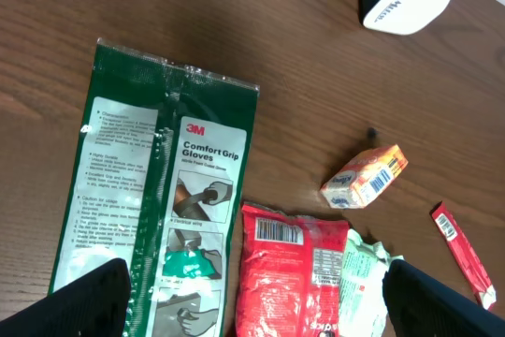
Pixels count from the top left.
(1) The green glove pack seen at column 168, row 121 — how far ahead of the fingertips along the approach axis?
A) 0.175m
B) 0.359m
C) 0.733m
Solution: A
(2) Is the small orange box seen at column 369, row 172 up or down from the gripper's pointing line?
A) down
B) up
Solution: A
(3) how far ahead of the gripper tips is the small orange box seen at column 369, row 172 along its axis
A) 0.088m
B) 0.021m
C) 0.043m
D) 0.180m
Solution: D
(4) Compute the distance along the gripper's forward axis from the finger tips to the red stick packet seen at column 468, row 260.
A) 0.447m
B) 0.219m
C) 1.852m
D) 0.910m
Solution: B
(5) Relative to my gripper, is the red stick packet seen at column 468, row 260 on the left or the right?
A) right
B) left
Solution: A
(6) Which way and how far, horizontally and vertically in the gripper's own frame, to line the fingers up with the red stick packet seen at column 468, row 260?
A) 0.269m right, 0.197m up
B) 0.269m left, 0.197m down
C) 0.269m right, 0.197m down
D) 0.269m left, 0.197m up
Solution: C
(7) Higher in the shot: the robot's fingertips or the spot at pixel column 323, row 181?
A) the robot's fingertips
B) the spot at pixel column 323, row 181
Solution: B
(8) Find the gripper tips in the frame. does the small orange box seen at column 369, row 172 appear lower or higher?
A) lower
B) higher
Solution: B
